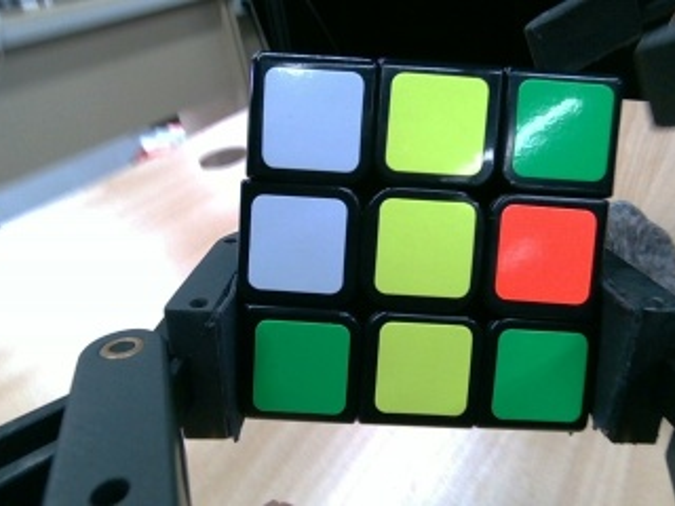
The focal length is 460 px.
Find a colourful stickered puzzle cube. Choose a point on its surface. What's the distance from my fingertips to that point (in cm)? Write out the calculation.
Where the fingertips would meet: at (395, 279), depth ~ 11.2 cm
Colourful stickered puzzle cube: at (427, 186), depth ~ 7.7 cm
Ahead = object depth - fingertip depth = 7.7 - 11.2 = -3.5 cm
Right of the fingertips ~ 0.2 cm
Down from the fingertips ~ -1.8 cm
Distance = sqrt(ahead**2 + right**2 + down**2) = sqrt((-3.5)**2 + 0.2**2 + (-1.8)**2) = 3.9 cm
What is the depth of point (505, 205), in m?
0.076
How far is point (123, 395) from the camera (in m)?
0.060
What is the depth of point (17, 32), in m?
1.198
